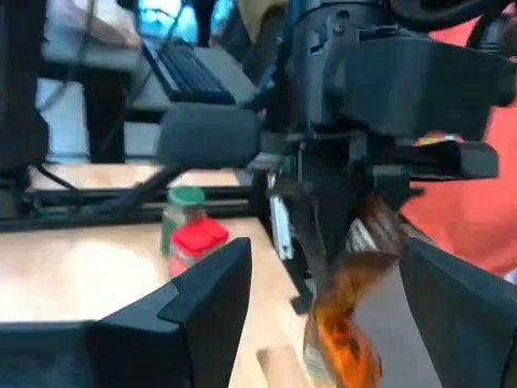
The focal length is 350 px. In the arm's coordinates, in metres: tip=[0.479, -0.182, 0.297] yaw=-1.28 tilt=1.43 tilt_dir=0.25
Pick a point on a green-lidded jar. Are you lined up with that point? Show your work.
Green-lidded jar: pixel (185, 209)
Going straight down, the gripper lands: below the picture
Error right in the picture ≈ -0.105 m
Error up in the picture ≈ 0.291 m
Picture right, in the arm's axes = (cos(yaw), sin(yaw)) = (cos(-1.28), sin(-1.28)) = (0.287, -0.958)
Picture up, in the arm's axes = (-sin(yaw), cos(yaw)) = (0.958, 0.287)
Move = error right × picture right + error up × picture up = -0.105 × (0.287, -0.958) + 0.291 × (0.958, 0.287) = (0.249, 0.184) m
Target = tip + move = (0.479, -0.182) + (0.249, 0.184) = (0.728, 0.002) m
Length of the move = √(0.249² + 0.184²) = 0.310 m
Lined up (within 0.02 m)? 0.310 ≥ 0.02, so no
